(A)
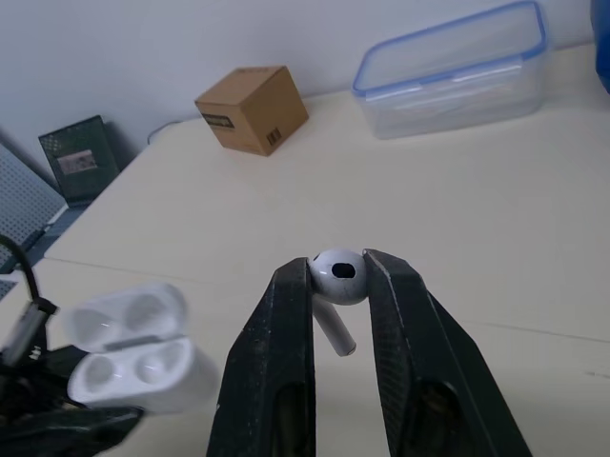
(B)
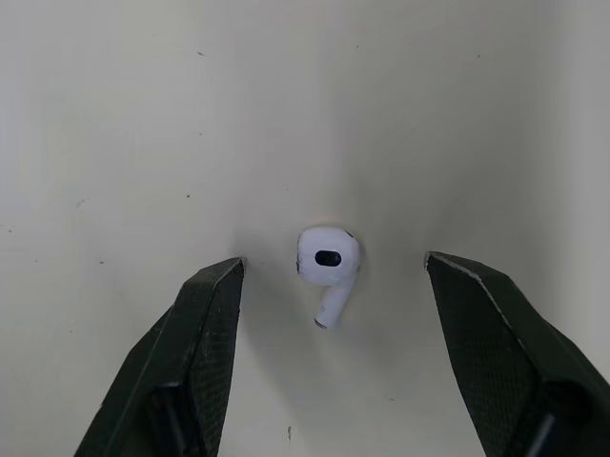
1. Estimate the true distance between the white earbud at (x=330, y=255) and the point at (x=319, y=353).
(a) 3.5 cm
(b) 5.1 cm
a
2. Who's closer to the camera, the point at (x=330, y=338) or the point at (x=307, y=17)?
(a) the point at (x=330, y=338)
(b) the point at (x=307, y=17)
b
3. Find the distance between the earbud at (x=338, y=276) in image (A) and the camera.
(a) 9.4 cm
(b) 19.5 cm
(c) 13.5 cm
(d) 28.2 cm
a
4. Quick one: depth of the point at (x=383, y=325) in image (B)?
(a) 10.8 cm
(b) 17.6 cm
a
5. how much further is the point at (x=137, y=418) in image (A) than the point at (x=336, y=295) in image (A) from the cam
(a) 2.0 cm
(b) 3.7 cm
b
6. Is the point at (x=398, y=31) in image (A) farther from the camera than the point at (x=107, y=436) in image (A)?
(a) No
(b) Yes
b
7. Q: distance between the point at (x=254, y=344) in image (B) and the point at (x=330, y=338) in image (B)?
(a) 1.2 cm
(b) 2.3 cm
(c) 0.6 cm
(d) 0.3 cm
b
